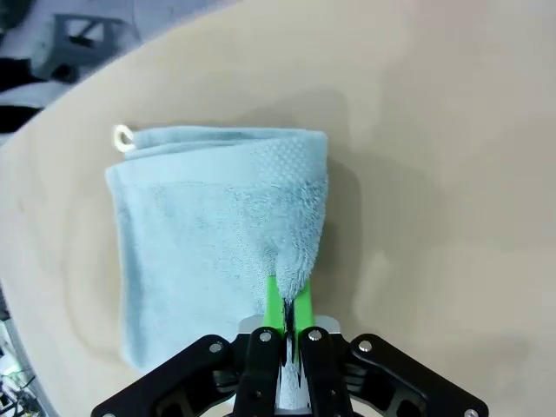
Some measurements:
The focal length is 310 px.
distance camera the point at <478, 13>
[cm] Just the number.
12.1
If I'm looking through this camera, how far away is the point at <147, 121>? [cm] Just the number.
21.8
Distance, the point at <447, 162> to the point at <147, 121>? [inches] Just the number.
8.1
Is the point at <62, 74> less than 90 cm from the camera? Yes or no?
No
